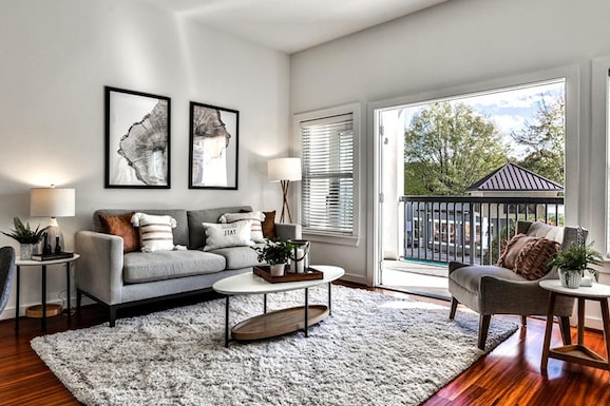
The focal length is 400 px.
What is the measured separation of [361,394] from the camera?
203 cm

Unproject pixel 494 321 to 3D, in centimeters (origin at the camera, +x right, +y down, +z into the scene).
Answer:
(153, 96, 327)

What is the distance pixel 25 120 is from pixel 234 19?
241 centimetres

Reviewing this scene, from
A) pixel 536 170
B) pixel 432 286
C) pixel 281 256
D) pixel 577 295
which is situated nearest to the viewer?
pixel 577 295

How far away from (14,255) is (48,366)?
47.8 inches

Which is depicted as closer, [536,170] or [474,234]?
[474,234]

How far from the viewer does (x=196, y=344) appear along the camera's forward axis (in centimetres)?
266

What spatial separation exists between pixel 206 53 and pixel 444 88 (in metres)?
2.72

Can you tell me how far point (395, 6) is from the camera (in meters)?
4.16

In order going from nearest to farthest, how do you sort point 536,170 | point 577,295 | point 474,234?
point 577,295, point 474,234, point 536,170

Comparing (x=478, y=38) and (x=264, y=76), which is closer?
(x=478, y=38)

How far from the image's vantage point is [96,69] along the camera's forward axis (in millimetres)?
3716

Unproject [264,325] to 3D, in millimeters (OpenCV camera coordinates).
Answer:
(-294, 878, 2847)

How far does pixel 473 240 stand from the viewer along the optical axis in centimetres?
578

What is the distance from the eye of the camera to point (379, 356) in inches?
98.5

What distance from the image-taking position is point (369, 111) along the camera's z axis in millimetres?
4698

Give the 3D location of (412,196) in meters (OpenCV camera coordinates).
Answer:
(1.74, -0.11, 6.50)

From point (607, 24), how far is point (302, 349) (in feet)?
11.2

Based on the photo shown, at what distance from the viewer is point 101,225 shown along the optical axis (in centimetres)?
353

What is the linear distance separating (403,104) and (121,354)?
11.7 feet

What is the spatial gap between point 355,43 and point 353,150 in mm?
1305

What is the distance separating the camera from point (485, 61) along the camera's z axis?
383 centimetres

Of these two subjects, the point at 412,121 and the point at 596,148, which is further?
the point at 412,121
